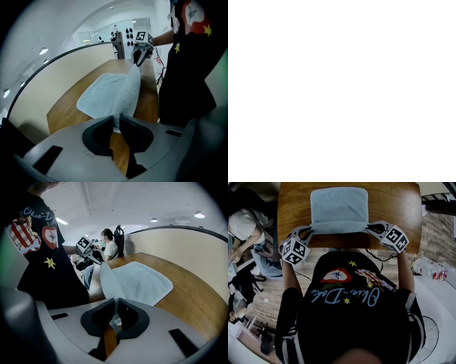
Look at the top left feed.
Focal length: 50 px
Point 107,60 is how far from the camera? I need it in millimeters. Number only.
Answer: 727
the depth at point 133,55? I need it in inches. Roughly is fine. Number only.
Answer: 11
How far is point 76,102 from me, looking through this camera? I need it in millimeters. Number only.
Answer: 255
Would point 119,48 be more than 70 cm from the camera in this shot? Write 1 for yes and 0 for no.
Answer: 1
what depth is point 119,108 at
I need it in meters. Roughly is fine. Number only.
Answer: 0.12
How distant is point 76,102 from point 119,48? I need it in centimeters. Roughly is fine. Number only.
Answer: 144
